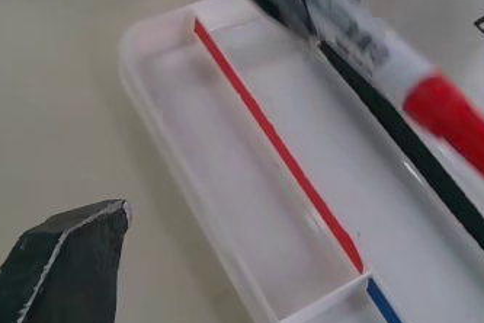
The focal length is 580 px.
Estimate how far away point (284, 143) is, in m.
0.23
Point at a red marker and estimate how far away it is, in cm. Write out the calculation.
Location: (406, 77)
Edges: (388, 98), (422, 56)
Span in pixels = √((422 - 388)² + (98 - 56)²) = 54 px
True span ≈ 1.3 cm
Depth = focal length × true span / span in pixels = 580 × 1.3 / 54 = 14.0 cm
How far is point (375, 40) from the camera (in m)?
0.15
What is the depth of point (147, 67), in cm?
24.3
